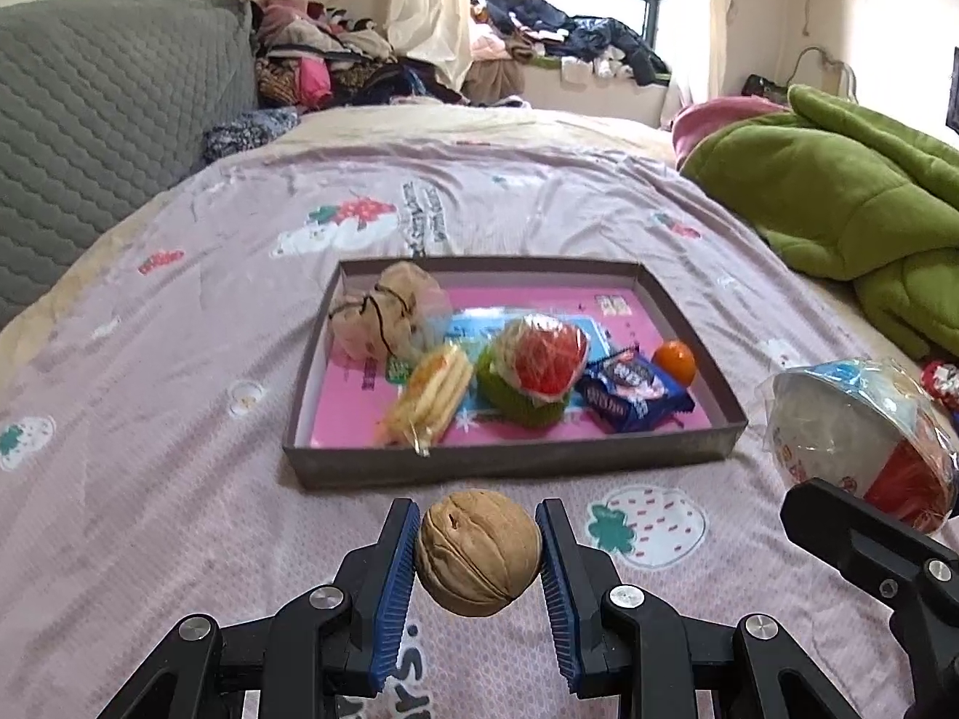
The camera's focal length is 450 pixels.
Input: Can you tell how far the orange is from the camera (cm)? A rough figure will do. Answer in a sentence.
Output: I'd estimate 30cm.
Input: Calculate the distance from the walnut at <478, 545> to the orange at <676, 358>. (Unit: cm) A rough figure will do. Answer in a sentence.
Output: I get 26cm.
Input: Depth reading at the walnut (cm)? A rough figure will do. Answer in a sentence.
Output: It's roughly 10cm from the lens.
Input: Would you mind estimating how wide the walnut is (cm)? A rough figure will do. Tell me briefly.
Output: Maybe 3cm.
